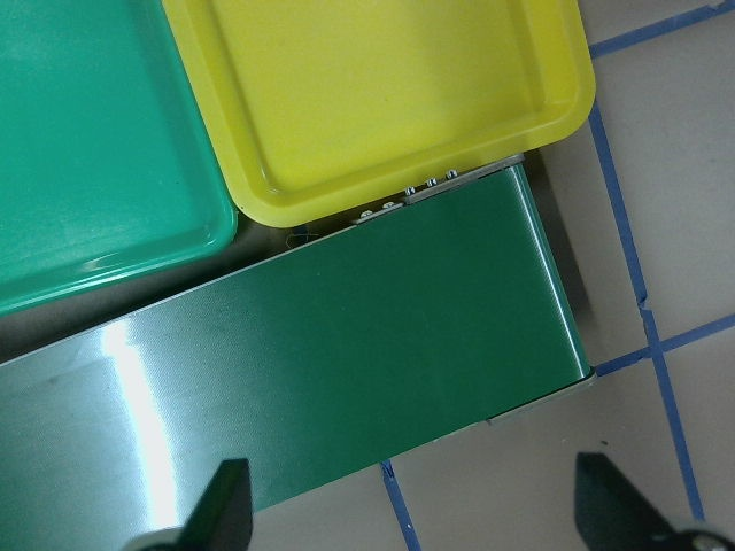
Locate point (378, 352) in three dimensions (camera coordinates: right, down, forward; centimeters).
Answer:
(0.5, 5.0, 34.2)

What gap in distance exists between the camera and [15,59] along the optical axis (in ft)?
1.184

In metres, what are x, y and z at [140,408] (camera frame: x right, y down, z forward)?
(-0.143, 0.083, 0.333)

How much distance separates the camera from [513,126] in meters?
0.384

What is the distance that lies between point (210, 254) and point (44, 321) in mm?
138

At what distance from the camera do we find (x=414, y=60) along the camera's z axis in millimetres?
384

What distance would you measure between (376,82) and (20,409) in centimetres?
31.7

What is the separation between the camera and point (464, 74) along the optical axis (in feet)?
1.273

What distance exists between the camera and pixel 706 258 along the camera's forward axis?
42.7cm

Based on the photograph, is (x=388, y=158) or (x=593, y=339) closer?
(x=388, y=158)

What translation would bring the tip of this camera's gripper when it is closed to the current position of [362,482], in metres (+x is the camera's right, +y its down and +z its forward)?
(-0.018, 0.108, 0.266)

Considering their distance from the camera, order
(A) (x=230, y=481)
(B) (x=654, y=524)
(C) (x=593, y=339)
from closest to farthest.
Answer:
(B) (x=654, y=524) < (A) (x=230, y=481) < (C) (x=593, y=339)

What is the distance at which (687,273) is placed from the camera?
0.427 meters

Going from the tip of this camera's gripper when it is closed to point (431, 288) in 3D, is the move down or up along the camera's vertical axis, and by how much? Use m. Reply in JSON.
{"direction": "up", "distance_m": 0.049}

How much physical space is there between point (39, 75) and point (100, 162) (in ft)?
0.228

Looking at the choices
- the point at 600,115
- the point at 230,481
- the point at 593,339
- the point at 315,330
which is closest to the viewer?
the point at 230,481

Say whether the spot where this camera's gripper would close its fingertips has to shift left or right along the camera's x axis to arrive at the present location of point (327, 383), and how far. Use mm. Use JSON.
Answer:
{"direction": "left", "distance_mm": 39}

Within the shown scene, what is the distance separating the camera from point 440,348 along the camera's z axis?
344 mm

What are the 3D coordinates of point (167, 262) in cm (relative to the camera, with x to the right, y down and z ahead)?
(-13.8, -0.9, 36.4)

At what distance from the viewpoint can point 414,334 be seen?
34.2 centimetres

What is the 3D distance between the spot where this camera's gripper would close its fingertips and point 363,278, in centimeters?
18.4

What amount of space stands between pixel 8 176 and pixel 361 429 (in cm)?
30.0

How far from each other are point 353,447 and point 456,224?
15.8cm

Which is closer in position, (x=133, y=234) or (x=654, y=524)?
(x=654, y=524)

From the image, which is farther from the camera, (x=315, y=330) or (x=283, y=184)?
(x=283, y=184)

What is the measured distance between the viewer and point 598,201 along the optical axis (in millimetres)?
412

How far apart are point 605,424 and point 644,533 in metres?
0.364
